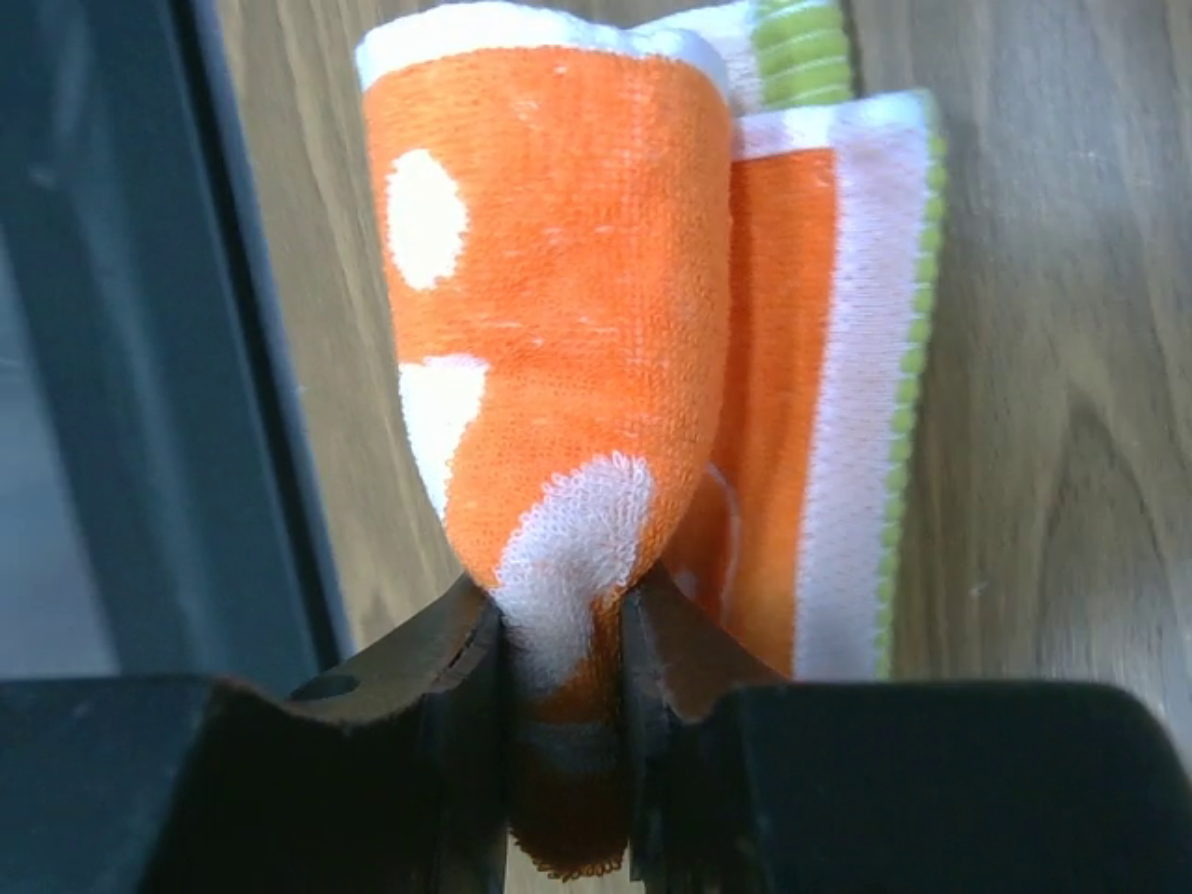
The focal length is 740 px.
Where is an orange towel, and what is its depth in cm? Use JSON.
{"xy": [548, 148], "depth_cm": 9.8}
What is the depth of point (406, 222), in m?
0.10
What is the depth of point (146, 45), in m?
0.21
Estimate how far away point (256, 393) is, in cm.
21.6
